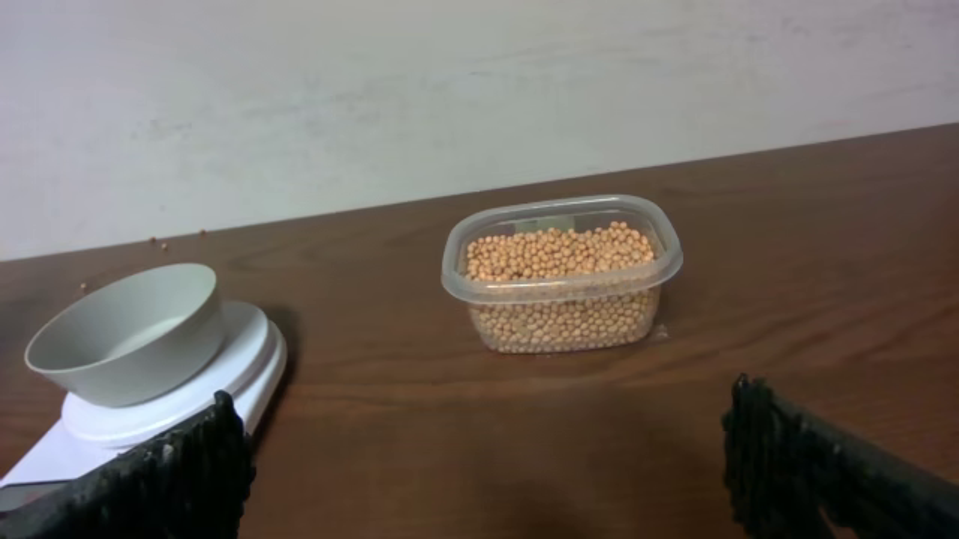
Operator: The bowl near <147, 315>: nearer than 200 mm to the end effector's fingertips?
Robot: no
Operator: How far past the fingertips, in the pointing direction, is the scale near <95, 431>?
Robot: around 163 mm
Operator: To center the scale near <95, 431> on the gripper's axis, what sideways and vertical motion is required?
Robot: 244 mm left, 153 mm down
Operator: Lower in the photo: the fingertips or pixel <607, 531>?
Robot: pixel <607, 531>
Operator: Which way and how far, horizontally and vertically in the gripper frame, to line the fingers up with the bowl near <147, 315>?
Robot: 260 mm left, 121 mm down
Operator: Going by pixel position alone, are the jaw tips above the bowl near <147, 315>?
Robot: no
